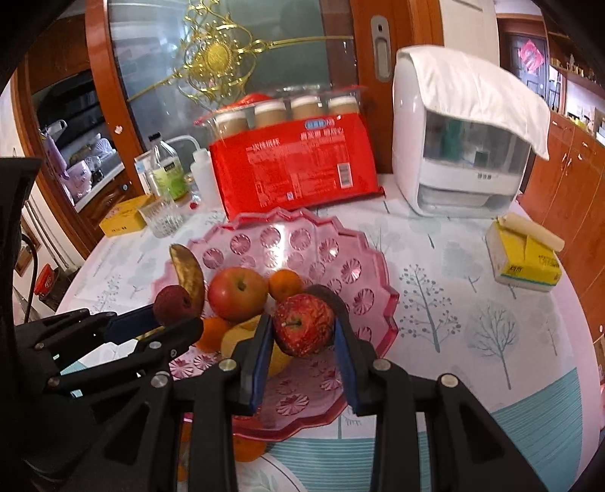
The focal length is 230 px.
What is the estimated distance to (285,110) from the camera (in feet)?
1.094

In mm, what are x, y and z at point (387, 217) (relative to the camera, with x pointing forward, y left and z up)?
(380, -148, 75)

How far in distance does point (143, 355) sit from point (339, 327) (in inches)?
3.85

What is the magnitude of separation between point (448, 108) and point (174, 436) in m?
0.371

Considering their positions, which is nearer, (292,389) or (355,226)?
(292,389)

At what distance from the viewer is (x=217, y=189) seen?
18.13 inches

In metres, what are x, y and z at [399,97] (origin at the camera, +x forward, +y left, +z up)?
(0.293, -0.162, 0.275)

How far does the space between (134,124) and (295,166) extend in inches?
20.64

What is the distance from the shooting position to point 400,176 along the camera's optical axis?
1.283ft

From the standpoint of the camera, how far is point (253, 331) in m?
0.198

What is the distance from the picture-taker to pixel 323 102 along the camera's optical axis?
1.109 feet

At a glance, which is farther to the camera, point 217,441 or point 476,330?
point 476,330

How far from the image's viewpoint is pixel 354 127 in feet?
1.120

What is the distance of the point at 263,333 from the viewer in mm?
100

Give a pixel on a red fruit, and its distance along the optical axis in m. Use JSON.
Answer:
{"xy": [304, 326], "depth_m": 0.105}

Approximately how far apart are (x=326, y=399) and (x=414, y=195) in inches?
13.06

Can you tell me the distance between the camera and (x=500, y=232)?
0.837ft

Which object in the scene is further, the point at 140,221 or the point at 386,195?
the point at 140,221
